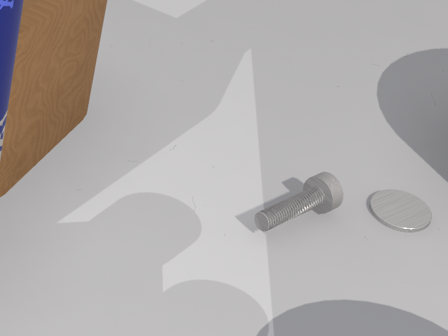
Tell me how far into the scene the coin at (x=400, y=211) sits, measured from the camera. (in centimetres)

61.1

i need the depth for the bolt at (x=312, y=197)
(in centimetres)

59.2

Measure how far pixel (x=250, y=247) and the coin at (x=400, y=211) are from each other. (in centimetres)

7.1

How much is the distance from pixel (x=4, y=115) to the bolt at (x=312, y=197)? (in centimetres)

14.3

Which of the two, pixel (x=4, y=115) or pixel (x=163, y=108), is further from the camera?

pixel (x=163, y=108)

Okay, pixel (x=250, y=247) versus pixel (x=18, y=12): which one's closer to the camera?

pixel (x=18, y=12)

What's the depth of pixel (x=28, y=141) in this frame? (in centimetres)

57.3

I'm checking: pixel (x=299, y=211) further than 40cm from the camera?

yes

